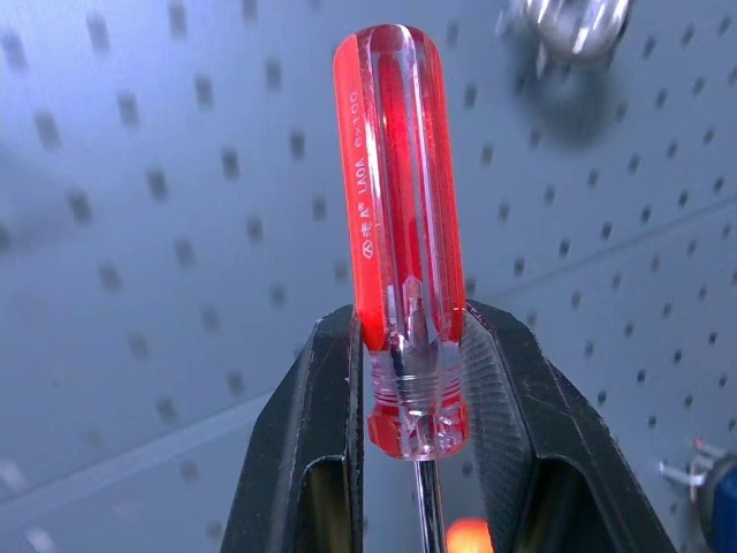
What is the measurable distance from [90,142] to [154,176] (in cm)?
2.1

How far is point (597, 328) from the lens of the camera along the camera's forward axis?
21.3cm

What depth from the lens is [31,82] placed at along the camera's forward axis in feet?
0.444

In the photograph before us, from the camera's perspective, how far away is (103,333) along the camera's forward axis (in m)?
0.151

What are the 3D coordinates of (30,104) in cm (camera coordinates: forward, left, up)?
(13.6, 10.1, 5.3)

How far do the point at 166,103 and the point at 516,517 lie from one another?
0.154 meters

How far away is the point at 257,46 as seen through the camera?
0.153m

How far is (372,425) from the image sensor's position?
4.06 inches

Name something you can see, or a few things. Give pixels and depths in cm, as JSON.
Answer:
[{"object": "red-handled screwdriver", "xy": [403, 232], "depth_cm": 9.2}]

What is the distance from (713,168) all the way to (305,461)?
10.17 inches

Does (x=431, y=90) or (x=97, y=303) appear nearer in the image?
(x=431, y=90)

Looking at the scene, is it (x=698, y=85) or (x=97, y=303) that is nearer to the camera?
(x=97, y=303)

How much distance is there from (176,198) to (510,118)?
0.134 metres

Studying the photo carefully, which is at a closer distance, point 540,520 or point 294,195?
point 540,520

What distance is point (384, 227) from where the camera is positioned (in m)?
0.092

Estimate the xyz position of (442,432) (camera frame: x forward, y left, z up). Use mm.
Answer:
(100, -17, -34)

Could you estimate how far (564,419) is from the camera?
0.064 meters

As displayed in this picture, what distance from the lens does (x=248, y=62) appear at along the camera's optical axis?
15.4cm
